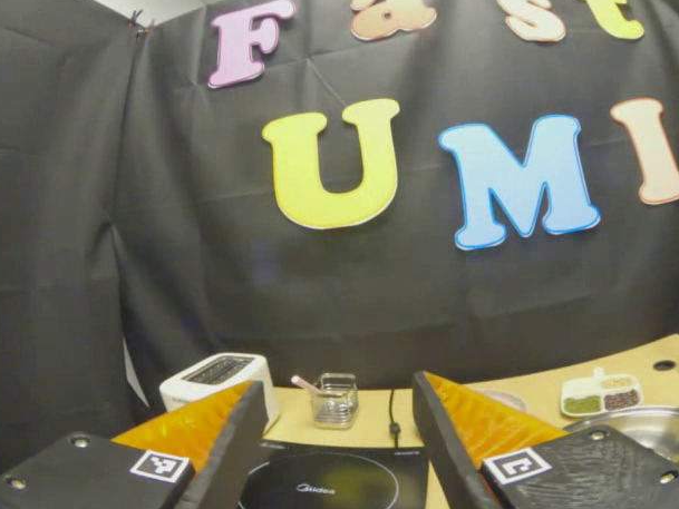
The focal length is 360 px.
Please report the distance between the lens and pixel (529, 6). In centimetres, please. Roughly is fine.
70 cm.
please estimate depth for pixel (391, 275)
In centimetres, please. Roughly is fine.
84 cm.
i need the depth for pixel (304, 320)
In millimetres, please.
881 mm.
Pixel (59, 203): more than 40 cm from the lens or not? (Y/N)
Y.
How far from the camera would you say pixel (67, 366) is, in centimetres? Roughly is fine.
69 cm.
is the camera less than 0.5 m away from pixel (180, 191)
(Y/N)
N.
